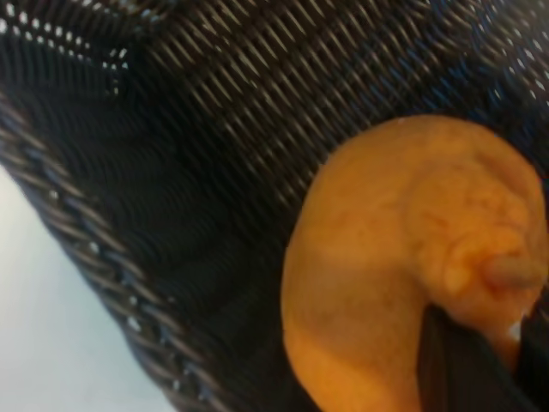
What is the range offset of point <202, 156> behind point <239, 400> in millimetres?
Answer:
83 mm.
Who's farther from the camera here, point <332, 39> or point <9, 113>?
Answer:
Point <332, 39>.
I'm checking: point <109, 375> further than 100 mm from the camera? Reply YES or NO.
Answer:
YES.
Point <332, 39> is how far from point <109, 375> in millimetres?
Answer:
203 mm.
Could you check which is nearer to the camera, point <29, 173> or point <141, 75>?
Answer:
Point <29, 173>.
